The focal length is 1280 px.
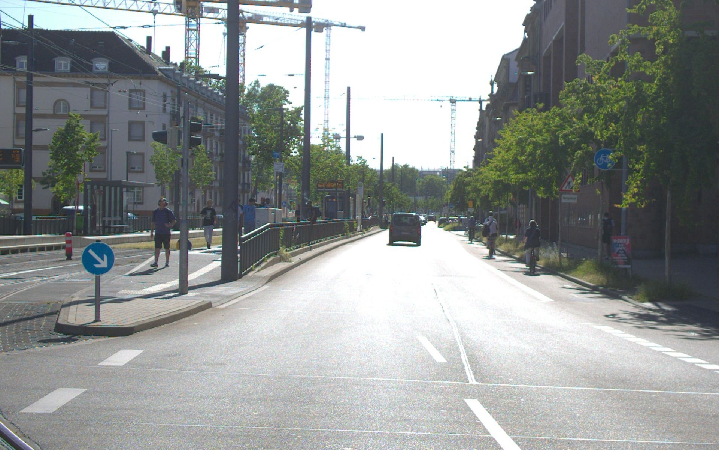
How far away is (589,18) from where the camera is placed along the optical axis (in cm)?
7408

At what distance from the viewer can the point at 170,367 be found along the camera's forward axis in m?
13.6

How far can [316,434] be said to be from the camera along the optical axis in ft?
31.9

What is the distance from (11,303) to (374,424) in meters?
14.1

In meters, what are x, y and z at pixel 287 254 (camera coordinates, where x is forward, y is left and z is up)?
(37.85, 2.07, -1.00)

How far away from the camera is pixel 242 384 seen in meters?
12.7

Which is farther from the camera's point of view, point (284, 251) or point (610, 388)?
point (284, 251)

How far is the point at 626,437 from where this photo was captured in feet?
32.1

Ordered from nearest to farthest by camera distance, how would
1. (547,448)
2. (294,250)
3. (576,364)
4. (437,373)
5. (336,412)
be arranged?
(547,448), (336,412), (437,373), (576,364), (294,250)

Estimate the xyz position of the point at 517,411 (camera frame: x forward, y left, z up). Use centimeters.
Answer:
(1118, -140, -165)

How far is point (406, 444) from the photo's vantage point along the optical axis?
9.44 meters

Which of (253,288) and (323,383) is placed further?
(253,288)

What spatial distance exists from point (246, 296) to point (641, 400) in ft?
48.6

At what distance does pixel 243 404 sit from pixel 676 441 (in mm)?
3689

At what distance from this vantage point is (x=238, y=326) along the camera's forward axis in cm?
1907

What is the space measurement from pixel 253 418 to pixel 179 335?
22.9 ft

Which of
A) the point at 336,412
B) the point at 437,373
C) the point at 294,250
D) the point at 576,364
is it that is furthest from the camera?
the point at 294,250

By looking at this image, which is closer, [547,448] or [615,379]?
[547,448]

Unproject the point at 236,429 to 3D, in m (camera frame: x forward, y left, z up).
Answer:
(9.67, 0.91, -1.56)

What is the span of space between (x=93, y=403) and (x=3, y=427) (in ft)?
4.11

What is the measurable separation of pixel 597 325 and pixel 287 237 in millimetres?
17064

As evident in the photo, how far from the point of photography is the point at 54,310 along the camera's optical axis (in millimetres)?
21061

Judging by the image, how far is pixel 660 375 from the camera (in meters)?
14.4
